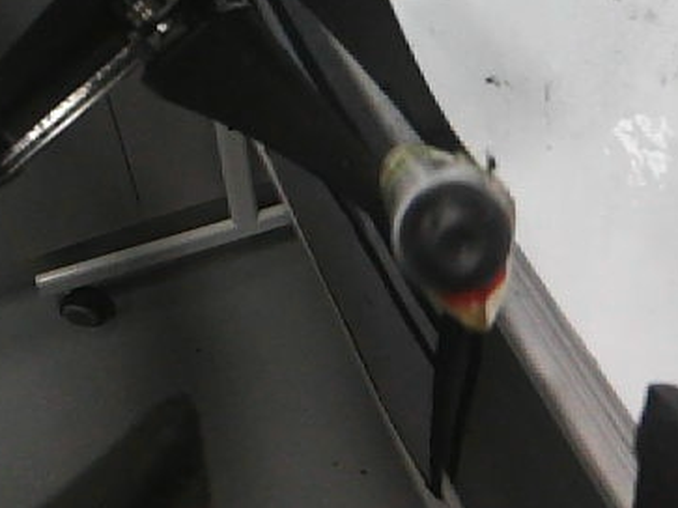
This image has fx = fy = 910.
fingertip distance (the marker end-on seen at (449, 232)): 2.0 in.
